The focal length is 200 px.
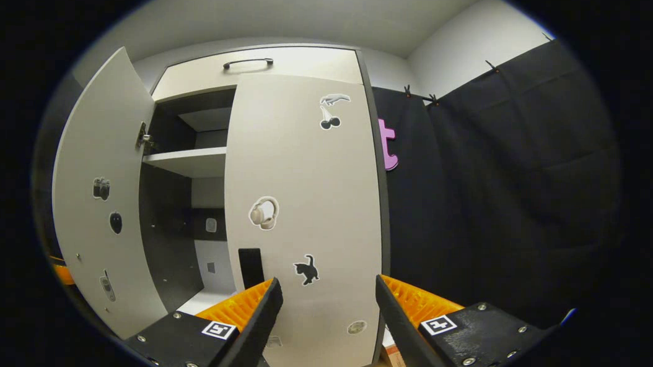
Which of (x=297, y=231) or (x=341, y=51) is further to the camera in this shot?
(x=341, y=51)

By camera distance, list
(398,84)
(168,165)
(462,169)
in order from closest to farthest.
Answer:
(168,165) → (462,169) → (398,84)

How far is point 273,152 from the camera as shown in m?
0.30

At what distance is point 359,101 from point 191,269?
722 millimetres

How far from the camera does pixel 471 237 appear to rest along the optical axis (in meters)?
0.72

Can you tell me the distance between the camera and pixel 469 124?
2.534ft

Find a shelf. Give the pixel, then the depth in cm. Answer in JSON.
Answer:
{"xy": [186, 160], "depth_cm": 37.2}

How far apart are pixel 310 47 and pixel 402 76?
1844mm

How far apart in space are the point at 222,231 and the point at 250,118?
1.471 ft

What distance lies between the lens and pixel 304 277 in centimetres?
27.5

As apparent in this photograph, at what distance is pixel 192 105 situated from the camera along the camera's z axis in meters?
0.39

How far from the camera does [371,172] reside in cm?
32.4

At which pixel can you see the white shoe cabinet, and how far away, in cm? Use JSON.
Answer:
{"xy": [261, 72], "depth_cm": 36.2}

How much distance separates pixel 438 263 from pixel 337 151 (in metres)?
0.85

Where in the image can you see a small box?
[392, 351]

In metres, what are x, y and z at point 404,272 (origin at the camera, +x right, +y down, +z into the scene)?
(0.348, 0.445, 0.753)

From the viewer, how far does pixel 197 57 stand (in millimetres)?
358

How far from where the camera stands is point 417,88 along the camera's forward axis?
1.74 metres

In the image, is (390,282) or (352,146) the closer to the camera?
(390,282)

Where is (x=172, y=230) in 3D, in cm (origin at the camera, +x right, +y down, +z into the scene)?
(-44.4, 15.0, 43.0)
